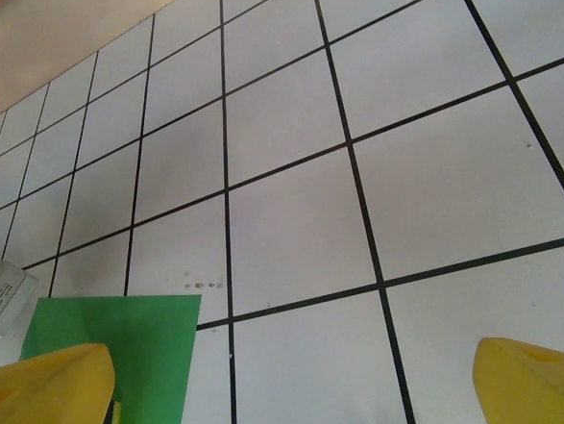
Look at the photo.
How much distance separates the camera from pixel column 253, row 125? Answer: ~309 millimetres
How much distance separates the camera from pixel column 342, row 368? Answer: ~200 millimetres
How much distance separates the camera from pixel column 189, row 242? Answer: ~290 millimetres
